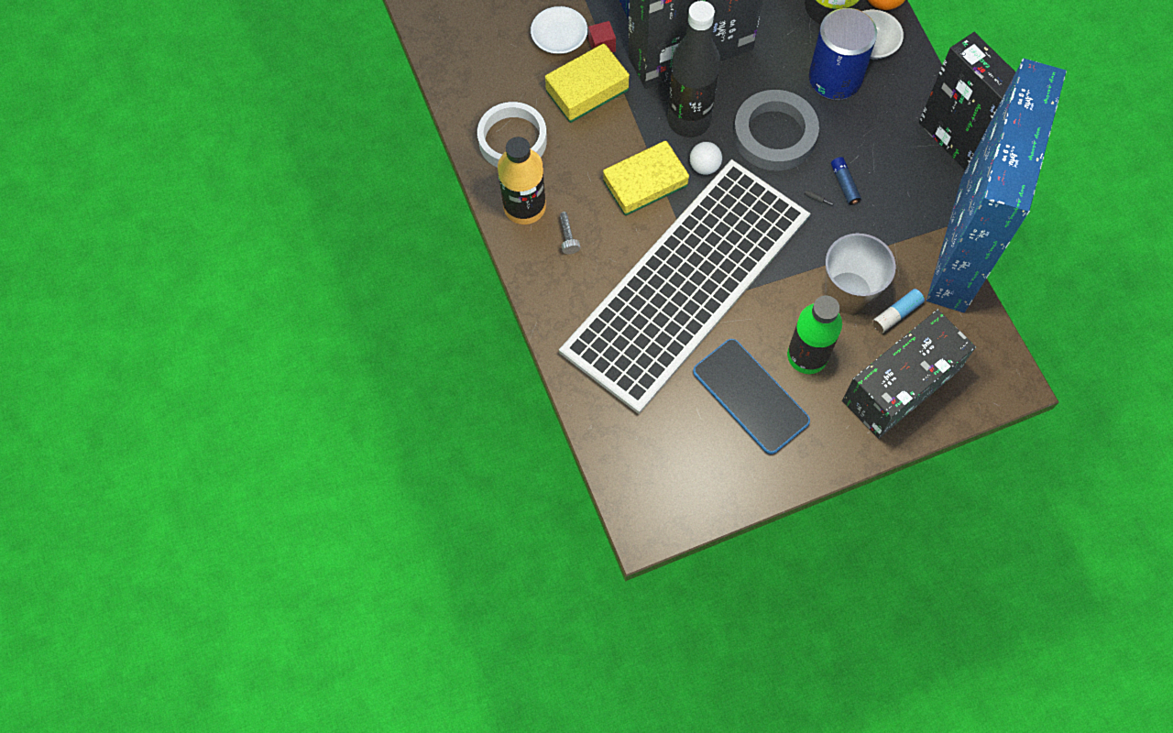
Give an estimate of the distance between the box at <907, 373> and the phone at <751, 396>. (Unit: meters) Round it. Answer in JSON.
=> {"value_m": 0.2}
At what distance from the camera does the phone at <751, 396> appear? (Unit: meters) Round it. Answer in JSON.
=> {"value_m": 1.6}
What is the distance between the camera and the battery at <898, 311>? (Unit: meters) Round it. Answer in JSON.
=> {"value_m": 1.6}
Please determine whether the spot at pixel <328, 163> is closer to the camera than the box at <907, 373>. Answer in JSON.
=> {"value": false}
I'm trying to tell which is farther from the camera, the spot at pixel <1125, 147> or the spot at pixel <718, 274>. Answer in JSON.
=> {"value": "spot at pixel <1125, 147>"}
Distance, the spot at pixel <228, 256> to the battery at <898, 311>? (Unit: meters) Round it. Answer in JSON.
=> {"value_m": 1.4}
